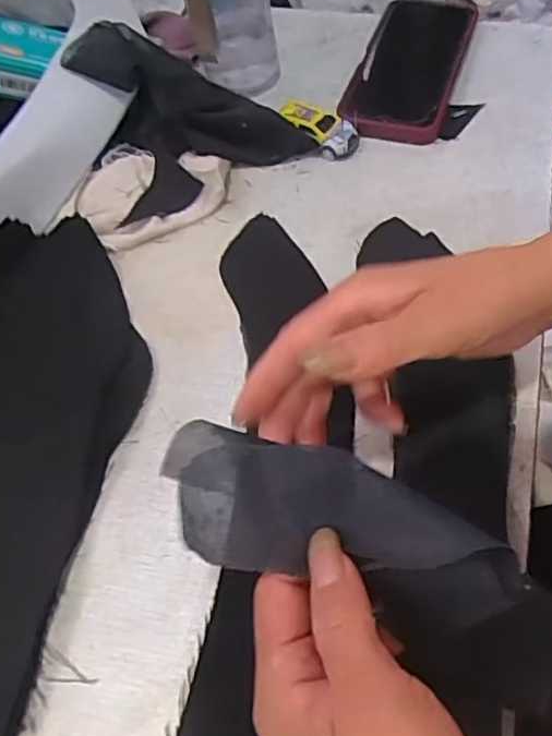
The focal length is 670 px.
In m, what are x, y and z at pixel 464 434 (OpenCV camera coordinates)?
(0.100, 0.035, 0.342)

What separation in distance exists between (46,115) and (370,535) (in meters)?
0.393

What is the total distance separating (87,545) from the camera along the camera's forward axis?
35.9cm

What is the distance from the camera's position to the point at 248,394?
0.295 meters

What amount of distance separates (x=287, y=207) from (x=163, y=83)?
5.57 inches

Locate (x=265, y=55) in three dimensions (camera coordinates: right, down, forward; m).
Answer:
(-0.007, -0.250, 0.525)

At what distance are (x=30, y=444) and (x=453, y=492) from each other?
0.236 m

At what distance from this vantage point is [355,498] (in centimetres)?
23.9

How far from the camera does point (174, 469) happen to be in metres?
0.258

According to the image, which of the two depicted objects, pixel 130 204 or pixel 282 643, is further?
pixel 130 204

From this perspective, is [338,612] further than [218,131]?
No

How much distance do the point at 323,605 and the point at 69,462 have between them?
0.715 ft

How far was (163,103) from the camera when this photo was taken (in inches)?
19.61

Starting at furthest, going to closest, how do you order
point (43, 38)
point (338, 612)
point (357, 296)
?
point (43, 38) → point (357, 296) → point (338, 612)

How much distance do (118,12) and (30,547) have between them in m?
0.432

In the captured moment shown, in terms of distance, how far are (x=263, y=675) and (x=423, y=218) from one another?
0.317 m

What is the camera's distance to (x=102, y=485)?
374mm

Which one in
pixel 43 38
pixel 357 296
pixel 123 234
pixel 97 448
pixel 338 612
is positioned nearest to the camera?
pixel 338 612

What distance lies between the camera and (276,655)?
0.215 m

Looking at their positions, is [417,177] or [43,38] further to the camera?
[43,38]

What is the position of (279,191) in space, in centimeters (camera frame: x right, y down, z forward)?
(0.4, -12.6, 47.3)

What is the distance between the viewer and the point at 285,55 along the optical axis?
0.554 m

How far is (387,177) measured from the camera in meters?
0.468
